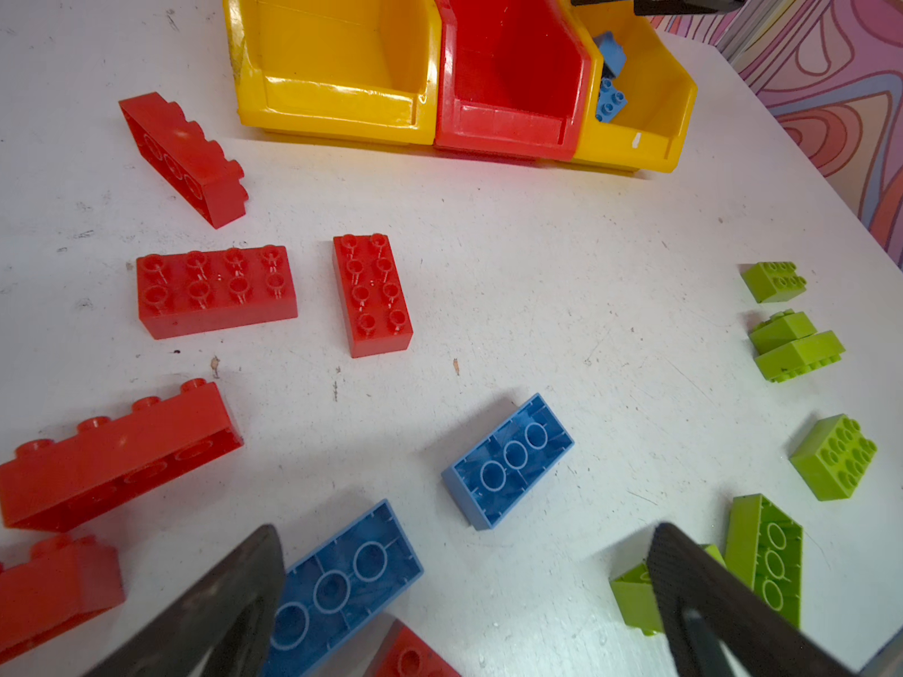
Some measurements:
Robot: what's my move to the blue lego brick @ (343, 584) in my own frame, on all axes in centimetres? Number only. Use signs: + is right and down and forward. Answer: (-4.7, 6.2, 3.1)
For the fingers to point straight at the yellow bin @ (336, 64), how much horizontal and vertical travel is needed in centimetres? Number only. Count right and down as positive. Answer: (-10.1, -13.2)
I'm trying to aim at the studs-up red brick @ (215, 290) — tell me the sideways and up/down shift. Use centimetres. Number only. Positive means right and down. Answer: (-11.7, -2.3)
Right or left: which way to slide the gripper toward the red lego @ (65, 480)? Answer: left
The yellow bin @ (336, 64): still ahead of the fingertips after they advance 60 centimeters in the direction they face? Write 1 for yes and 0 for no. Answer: 0
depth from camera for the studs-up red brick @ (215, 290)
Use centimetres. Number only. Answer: 18.1
